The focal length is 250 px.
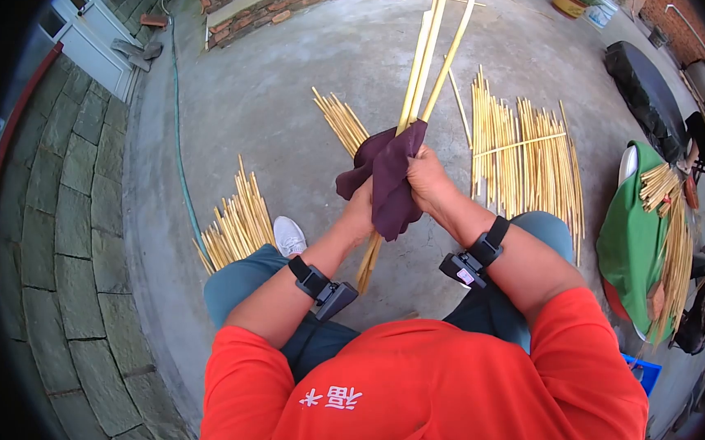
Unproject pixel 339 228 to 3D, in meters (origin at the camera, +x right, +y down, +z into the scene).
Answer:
(-0.018, 0.012, 0.347)

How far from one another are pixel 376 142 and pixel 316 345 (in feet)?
1.08

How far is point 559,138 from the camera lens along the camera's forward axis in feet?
2.49

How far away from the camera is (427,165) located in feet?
1.02

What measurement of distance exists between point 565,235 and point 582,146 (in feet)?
3.01

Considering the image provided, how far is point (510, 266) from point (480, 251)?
1.82 inches

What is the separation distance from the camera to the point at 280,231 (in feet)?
2.56

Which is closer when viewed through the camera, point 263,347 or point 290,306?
point 263,347

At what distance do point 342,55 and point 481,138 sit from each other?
72.0cm

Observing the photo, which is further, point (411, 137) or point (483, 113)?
point (483, 113)

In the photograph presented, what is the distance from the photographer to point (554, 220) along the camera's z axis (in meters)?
0.30

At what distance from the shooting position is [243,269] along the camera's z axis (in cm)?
39.8

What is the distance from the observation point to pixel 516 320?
0.983 feet

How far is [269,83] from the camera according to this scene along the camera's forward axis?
1001mm

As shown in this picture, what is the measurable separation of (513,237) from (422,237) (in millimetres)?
509

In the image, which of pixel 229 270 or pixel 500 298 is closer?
pixel 500 298

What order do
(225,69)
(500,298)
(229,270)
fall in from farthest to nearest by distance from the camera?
(225,69) → (229,270) → (500,298)

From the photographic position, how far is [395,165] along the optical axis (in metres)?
0.33

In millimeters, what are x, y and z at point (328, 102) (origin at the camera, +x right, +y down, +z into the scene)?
(-103, -466, 923)

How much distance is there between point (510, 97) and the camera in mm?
828

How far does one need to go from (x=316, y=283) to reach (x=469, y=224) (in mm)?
214

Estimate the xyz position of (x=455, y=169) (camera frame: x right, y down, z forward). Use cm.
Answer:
(35.5, -17.7, 80.7)

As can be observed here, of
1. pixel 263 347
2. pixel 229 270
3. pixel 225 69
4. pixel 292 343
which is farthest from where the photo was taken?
pixel 225 69
